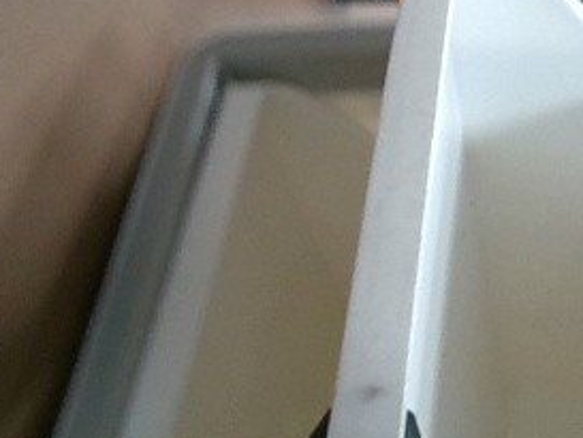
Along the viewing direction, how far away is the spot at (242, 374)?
0.247 metres

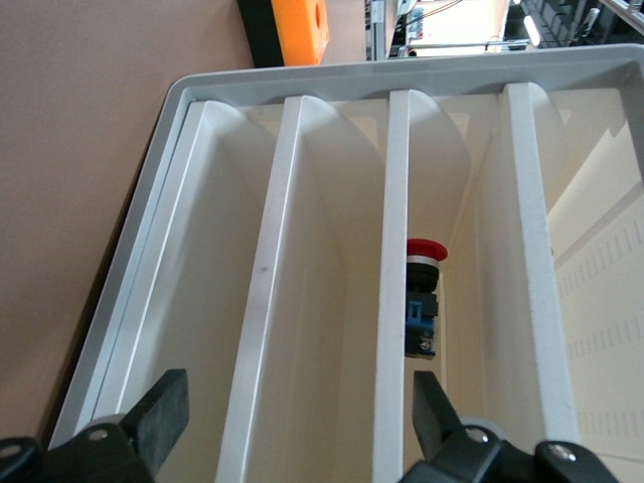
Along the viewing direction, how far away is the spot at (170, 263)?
0.228 metres

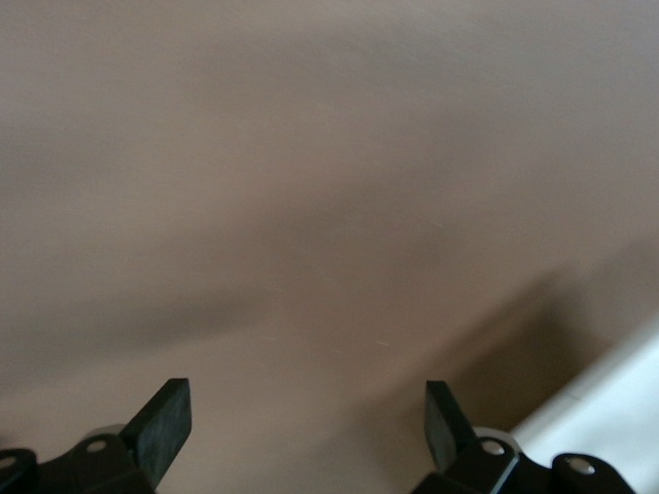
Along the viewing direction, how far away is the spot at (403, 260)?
0.271 metres

